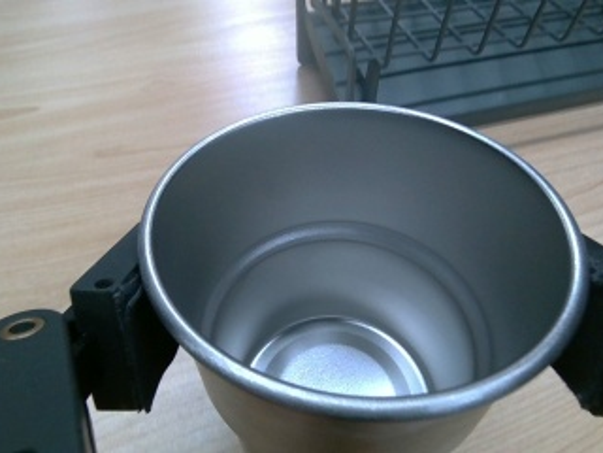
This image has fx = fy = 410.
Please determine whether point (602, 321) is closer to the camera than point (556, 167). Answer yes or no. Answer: yes
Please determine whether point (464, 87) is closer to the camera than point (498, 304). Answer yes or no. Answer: no
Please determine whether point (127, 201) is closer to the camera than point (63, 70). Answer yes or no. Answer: yes
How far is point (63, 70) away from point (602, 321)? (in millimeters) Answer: 327 mm
